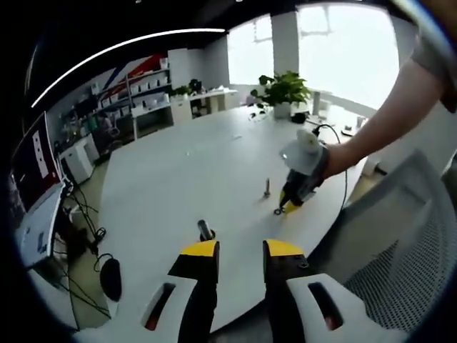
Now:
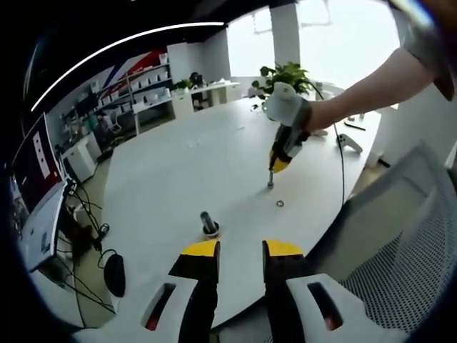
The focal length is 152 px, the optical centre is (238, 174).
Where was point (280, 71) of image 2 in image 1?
[279, 80]
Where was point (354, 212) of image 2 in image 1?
[350, 220]
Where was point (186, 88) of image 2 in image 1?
[185, 95]
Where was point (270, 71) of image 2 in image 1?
[268, 80]
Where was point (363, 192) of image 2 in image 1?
[359, 200]
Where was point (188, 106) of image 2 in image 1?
[187, 112]
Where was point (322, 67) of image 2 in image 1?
[320, 76]
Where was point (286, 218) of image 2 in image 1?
[283, 226]
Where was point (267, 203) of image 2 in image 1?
[264, 211]
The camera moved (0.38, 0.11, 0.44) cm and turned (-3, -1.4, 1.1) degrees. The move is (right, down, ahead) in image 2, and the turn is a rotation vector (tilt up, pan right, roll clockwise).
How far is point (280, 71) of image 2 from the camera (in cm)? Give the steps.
In image 1: (279, 80)
Lens distortion: too large to triangulate
Estimated depth ≈ 84.0 cm
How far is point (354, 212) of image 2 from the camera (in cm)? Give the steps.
In image 1: (350, 220)
Lens distortion: too large to triangulate
Estimated depth ≈ 29.7 cm
